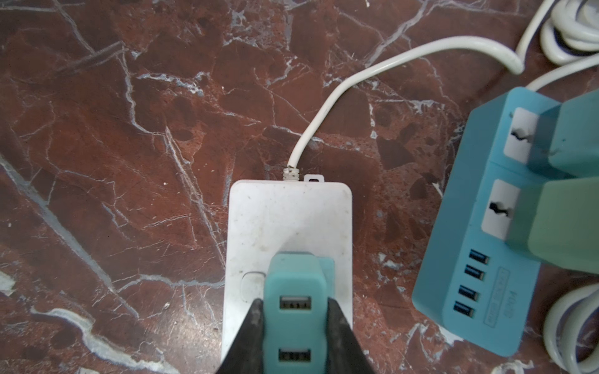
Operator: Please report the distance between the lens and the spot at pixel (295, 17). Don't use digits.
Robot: seven inches
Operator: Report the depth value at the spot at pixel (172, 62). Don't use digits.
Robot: seven inches
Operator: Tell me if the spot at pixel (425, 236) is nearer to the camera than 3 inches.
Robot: no
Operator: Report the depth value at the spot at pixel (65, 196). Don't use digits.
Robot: six inches
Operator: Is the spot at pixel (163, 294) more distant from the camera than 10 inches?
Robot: no
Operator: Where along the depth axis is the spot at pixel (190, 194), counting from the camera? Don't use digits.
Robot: six inches
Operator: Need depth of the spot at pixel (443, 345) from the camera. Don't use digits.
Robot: six inches
